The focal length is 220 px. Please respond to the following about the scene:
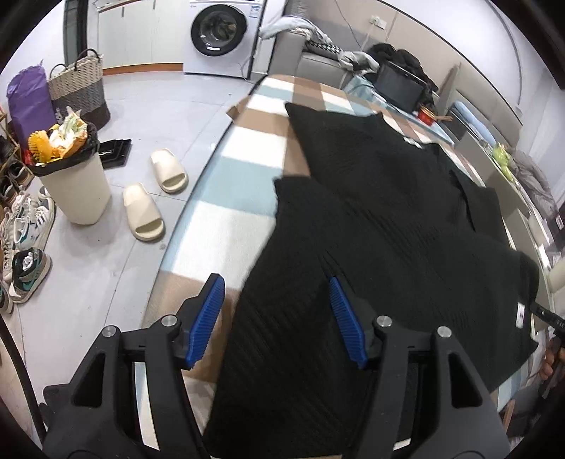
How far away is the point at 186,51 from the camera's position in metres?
1.425

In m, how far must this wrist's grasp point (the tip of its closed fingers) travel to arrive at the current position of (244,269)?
0.022

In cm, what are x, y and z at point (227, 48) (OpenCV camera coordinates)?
(-39.8, -144.6, 136.4)

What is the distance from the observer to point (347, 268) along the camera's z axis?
5.45 inches

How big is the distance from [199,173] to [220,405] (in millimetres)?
913

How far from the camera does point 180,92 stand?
4.455 feet

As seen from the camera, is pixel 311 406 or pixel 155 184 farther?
pixel 155 184

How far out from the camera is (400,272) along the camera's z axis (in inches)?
5.78

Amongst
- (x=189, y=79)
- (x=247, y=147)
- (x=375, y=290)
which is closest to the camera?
(x=375, y=290)

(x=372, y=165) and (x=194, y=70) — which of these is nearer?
(x=372, y=165)

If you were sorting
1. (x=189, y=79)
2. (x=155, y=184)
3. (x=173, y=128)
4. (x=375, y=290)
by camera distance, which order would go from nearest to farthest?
1. (x=375, y=290)
2. (x=155, y=184)
3. (x=173, y=128)
4. (x=189, y=79)

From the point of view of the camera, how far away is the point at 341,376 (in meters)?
0.095

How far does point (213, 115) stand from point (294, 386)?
1398 millimetres

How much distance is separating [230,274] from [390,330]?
0.102 meters

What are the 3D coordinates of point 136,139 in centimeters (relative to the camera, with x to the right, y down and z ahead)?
(-75.7, -45.1, 95.5)

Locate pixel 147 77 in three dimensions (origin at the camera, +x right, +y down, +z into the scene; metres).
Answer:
(-1.258, -1.428, 1.517)

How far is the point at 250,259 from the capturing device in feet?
0.479

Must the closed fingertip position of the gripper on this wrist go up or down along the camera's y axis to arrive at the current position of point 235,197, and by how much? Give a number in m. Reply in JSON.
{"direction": "up", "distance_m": 0.055}

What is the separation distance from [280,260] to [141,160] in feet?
3.352

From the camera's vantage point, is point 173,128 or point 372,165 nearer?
point 372,165

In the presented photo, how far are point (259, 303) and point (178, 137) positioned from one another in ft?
3.758

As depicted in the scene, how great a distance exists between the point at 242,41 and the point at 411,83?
1386 millimetres

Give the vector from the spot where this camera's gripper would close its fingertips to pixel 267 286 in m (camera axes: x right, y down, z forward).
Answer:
(-0.004, 0.003, -0.009)

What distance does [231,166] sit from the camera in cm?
19.7

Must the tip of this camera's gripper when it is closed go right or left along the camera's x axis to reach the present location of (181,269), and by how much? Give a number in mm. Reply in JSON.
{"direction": "left", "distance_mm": 60}

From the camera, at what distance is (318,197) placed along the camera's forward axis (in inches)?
6.69

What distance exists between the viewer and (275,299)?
117mm
